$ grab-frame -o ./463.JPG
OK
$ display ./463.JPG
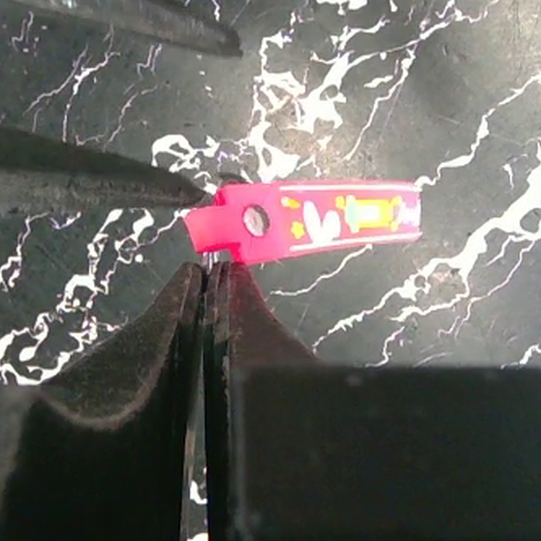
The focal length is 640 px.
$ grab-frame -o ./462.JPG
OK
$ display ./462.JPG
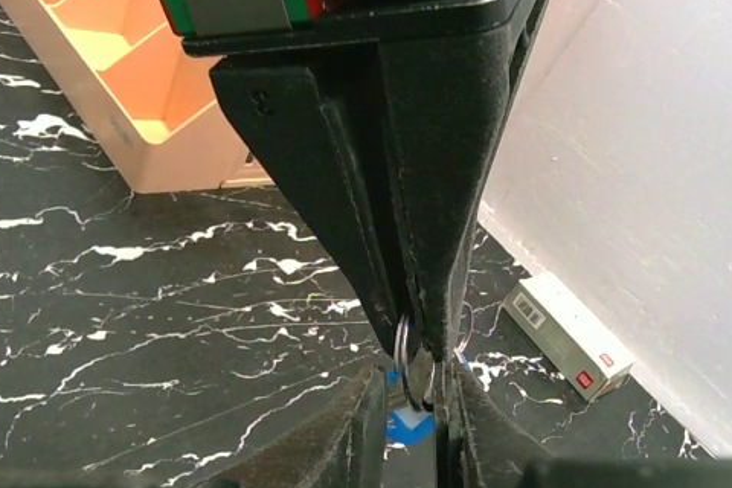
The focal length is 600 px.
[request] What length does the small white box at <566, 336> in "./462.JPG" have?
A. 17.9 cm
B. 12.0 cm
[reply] B
